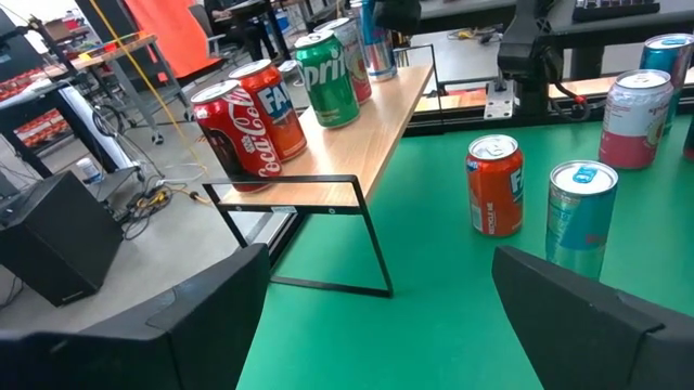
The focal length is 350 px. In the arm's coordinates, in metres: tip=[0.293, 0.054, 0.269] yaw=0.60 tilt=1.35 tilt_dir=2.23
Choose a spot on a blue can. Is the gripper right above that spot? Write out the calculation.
Blue can: at (583, 180)
Spot straight below the gripper: below the picture
Error right in the picture ≈ 0.171 m
Error up in the picture ≈ 0.188 m
Picture right, in the arm's axes = (cos(yaw), sin(yaw)) = (cos(0.60), sin(0.60)) = (0.825, 0.565)
Picture up, in the arm's axes = (-sin(yaw), cos(yaw)) = (-0.565, 0.825)
Move = error right × picture right + error up × picture up = 0.171 × (0.825, 0.565) + 0.188 × (-0.565, 0.825) = (0.035, 0.252) m
New position = tip + move = (0.293, 0.054) + (0.035, 0.252) = (0.328, 0.306) m
Distance to move = √(0.035² + 0.252²) = 0.254 m
Lined up (within 0.02 m)? 0.254 ≥ 0.02, so no
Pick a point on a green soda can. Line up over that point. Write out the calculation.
Green soda can: at (329, 86)
Spot straight below the gripper: below the picture
Error right in the picture ≈ -0.051 m
Error up in the picture ≈ 0.391 m
Picture right, in the arm's axes = (cos(yaw), sin(yaw)) = (cos(0.60), sin(0.60)) = (0.825, 0.565)
Picture up, in the arm's axes = (-sin(yaw), cos(yaw)) = (-0.565, 0.825)
Move = error right × picture right + error up × picture up = -0.051 × (0.825, 0.565) + 0.391 × (-0.565, 0.825) = (-0.263, 0.294) m
New position = tip + move = (0.293, 0.054) + (-0.263, 0.294) = (0.030, 0.348) m
Distance to move = √((-0.263)² + 0.294²) = 0.394 m
Lined up before the move (within 0.02 m)? 0.394 ≥ 0.02, so no
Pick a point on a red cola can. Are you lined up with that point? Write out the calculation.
Red cola can: at (228, 115)
Spot straight below the gripper: below the picture
Error right in the picture ≈ -0.146 m
Error up in the picture ≈ 0.271 m
Picture right, in the arm's axes = (cos(yaw), sin(yaw)) = (cos(0.60), sin(0.60)) = (0.825, 0.565)
Picture up, in the arm's axes = (-sin(yaw), cos(yaw)) = (-0.565, 0.825)
Move = error right × picture right + error up × picture up = -0.146 × (0.825, 0.565) + 0.271 × (-0.565, 0.825) = (-0.274, 0.141) m
New position = tip + move = (0.293, 0.054) + (-0.274, 0.141) = (0.019, 0.195) m
Distance to move = √((-0.274)² + 0.141²) = 0.308 m
Lined up (within 0.02 m)? 0.308 ≥ 0.02, so no
